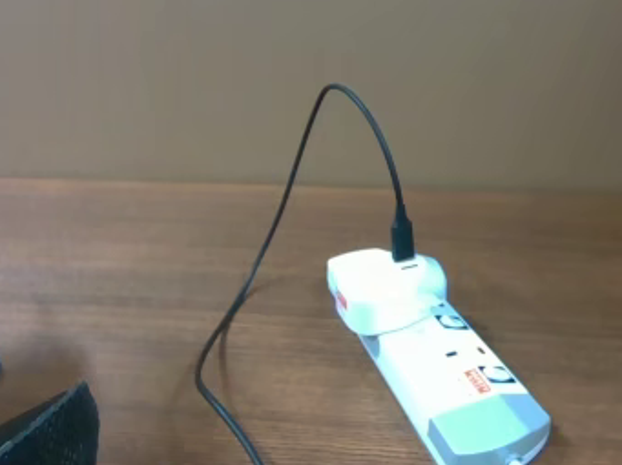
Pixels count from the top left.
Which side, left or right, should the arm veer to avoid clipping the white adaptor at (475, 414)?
left

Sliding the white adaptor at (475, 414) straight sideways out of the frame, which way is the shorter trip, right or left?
right

